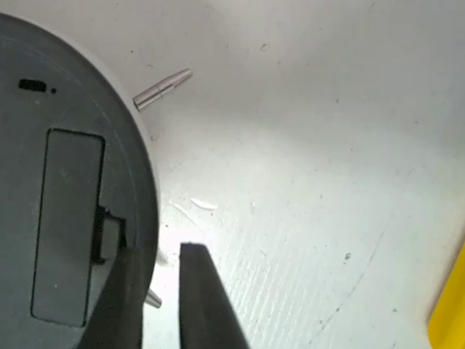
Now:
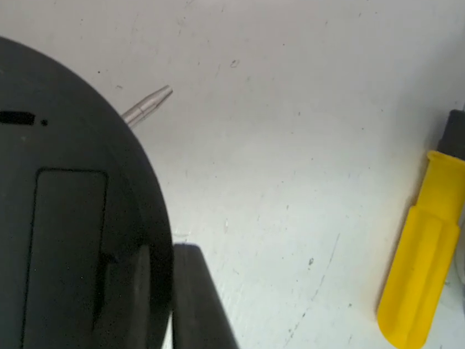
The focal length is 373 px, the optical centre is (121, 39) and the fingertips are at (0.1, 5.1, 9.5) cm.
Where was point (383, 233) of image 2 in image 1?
[440, 239]
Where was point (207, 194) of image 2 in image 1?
[233, 173]
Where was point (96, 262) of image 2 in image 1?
[94, 210]
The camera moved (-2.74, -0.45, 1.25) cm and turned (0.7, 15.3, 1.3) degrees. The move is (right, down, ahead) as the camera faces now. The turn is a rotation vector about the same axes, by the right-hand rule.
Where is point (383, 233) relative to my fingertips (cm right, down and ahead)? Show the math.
Match in image 1: (440, 239)
Lens distortion: small
Without the rotation = (440, 239) rotated by (-0.7, -15.3, -1.3) degrees = (302, 207)
Parallax in x = 302 - 383 = -81 px
Pixels from centre = 302 - 121 = 181 px
Depth = (focal length * move right - pixels from centre * move ahead) / parallax = (373 * (-2.74) - 181 * 1.25) / (-81) = (-1022.02 - 226.25) / (-81) = -1248.27 / (-81) = 15.4 cm
Right of the camera ≈ 10.8 cm
Down from the camera ≈ 7.5 cm
From the fingertips = (right, down, depth) - fingertips = (10.8, 7.5, 15.4) - (0.1, 5.1, 9.5) = (10.7, 2.4, 5.9) cm
Between the fingers? no
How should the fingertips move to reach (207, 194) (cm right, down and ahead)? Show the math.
Match in image 1: (233, 173)
Lens distortion: small
Without the rotation = (233, 173) rotated by (-0.7, -15.3, -1.3) degrees = (133, 171)
Parallax in x = 133 - 207 = -74 px
Pixels from centre = 133 - 121 = 12 px
Depth = (focal length * move right - pixels from centre * move ahead) / parallax = (373 * (-2.74) - 12 * 1.25) / (-74) = (-1022.02 - 15) / (-74) = -1037.02 / (-74) = 14.0 cm
Right of the camera ≈ 3.2 cm
Down from the camera ≈ 5.5 cm
From the fingertips = (right, down, depth) - fingertips = (3.2, 5.5, 14.0) - (0.1, 5.1, 9.5) = (3.1, 0.4, 4.5) cm
Between the fingers? no
